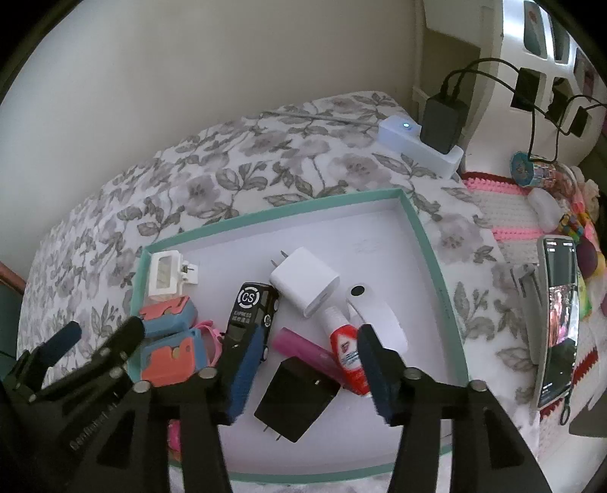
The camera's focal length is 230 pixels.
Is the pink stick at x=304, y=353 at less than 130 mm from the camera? No.
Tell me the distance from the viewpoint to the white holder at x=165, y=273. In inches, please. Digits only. 8.2
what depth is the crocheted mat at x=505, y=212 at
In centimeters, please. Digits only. 22.3
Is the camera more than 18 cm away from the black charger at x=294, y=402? No.
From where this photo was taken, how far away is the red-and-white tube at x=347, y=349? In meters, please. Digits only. 0.152
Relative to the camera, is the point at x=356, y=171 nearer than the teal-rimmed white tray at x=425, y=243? No.
